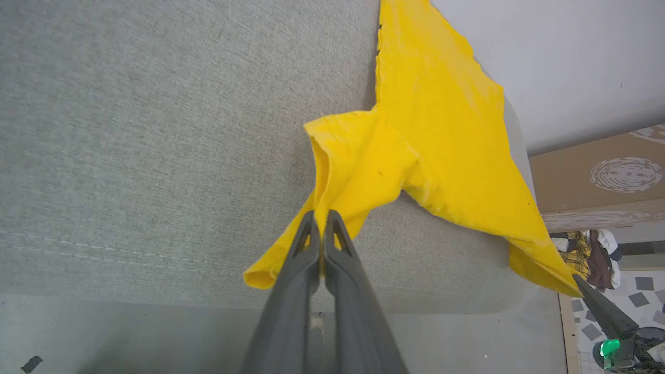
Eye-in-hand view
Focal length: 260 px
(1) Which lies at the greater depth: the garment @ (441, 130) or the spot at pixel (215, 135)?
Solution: garment @ (441, 130)
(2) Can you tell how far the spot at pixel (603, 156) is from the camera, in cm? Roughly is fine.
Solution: 86
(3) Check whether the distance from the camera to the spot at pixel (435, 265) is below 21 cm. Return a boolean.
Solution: False
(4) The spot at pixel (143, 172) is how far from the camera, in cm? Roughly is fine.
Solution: 14
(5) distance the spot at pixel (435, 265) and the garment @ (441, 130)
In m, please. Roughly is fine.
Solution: 0.15
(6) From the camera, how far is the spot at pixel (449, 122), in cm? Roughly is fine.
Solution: 30
